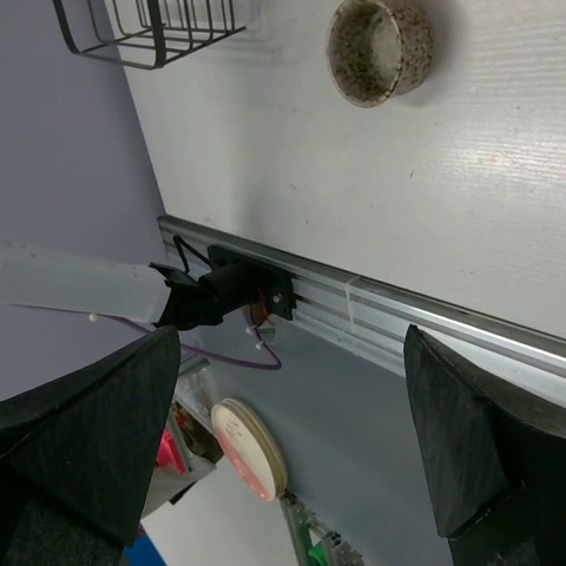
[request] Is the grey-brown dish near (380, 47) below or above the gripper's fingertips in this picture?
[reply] The grey-brown dish near (380, 47) appears above the gripper's fingertips in the picture.
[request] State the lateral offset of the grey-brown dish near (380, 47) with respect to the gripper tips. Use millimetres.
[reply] Should be 59 mm to the right.
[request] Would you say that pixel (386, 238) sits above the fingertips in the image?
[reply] Yes.
